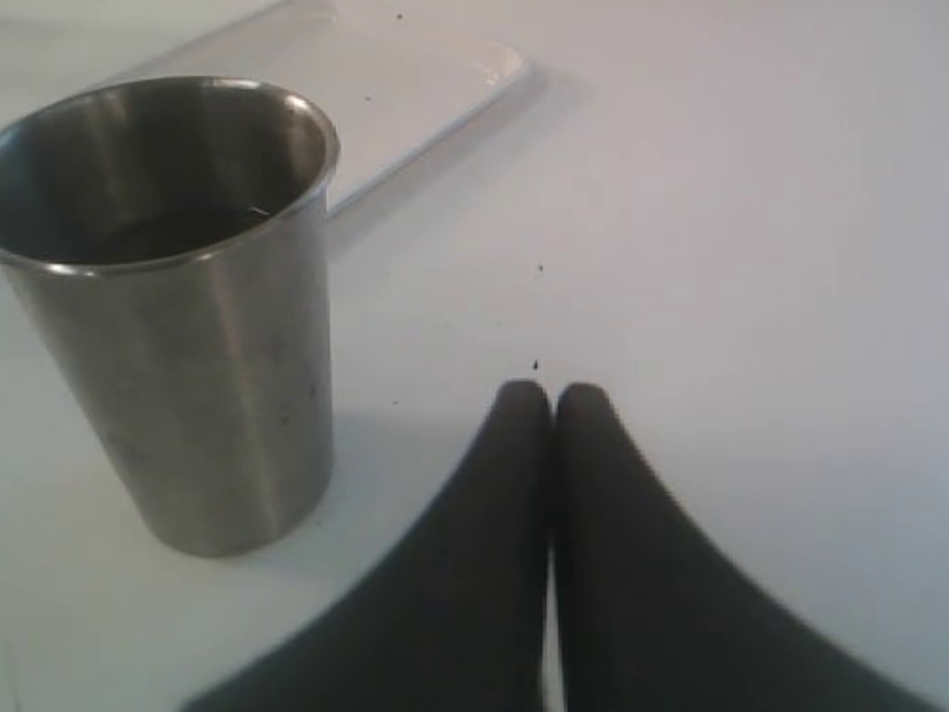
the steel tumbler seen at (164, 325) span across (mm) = 78
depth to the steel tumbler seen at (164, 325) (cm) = 22
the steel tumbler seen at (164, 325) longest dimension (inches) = 5
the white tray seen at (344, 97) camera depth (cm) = 53
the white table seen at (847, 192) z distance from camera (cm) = 45
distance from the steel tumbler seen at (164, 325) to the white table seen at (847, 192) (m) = 0.34
